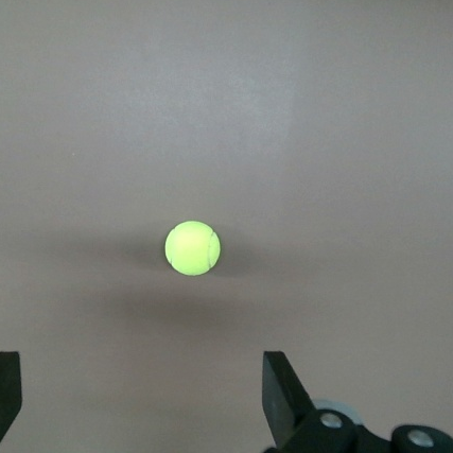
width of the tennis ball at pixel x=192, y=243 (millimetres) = 64
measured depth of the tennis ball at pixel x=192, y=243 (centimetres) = 48.0
